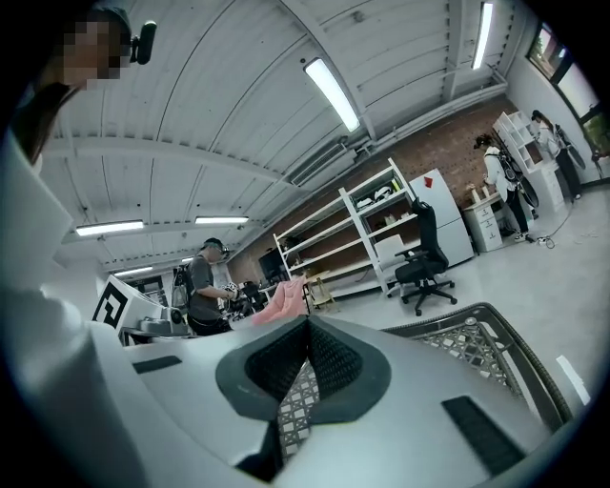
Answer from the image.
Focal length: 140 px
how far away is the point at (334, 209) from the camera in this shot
9.7 feet
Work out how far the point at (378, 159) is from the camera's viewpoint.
8.4 feet
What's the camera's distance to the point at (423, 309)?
4.1 feet
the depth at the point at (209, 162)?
5.3 feet
